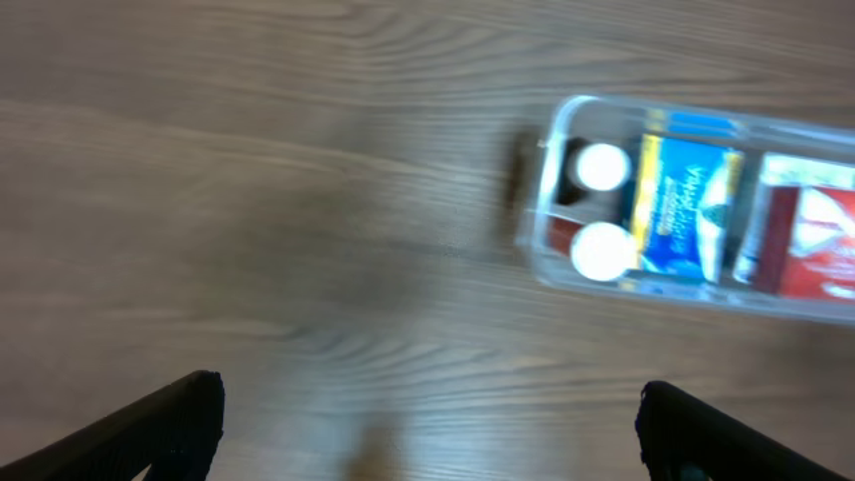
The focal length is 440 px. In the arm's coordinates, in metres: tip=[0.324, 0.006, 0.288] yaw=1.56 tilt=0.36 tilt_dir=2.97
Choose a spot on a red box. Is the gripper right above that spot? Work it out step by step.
Red box: at (806, 269)
Spot straight below the gripper: (407, 245)
Error right in the picture ≈ 0.305 m
Error up in the picture ≈ -0.008 m
Picture right, in the arm's axes = (cos(yaw), sin(yaw)) = (cos(1.56), sin(1.56)) = (0.011, 1.000)
Picture up, in the arm's axes = (-sin(yaw), cos(yaw)) = (-1.000, 0.011)
Move = error right · picture right + error up · picture up = 0.305 · (0.011, 1.000) + (-0.008) · (-1.000, 0.011) = (0.011, 0.305) m
Target = tip + move = (0.324, 0.006) + (0.011, 0.305) = (0.335, 0.311) m
Length of the move = √(0.011² + 0.305²) = 0.305 m
Lined up (within 0.02 m)? 0.305 ≥ 0.02, so no
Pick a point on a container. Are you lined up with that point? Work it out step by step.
Container: at (609, 120)
Spot straight below the gripper: (407, 245)
Error right in the picture ≈ 0.149 m
Error up in the picture ≈ 0.102 m
Picture right, in the arm's axes = (cos(yaw), sin(yaw)) = (cos(1.56), sin(1.56)) = (0.011, 1.000)
Picture up, in the arm's axes = (-sin(yaw), cos(yaw)) = (-1.000, 0.011)
Move = error right · picture right + error up · picture up = 0.149 · (0.011, 1.000) + 0.102 · (-1.000, 0.011) = (-0.100, 0.150) m
Target = tip + move = (0.324, 0.006) + (-0.100, 0.150) = (0.224, 0.156) m
Length of the move = √((-0.100)² + 0.150²) = 0.180 m
Lined up (within 0.02 m)? 0.180 ≥ 0.02, so no
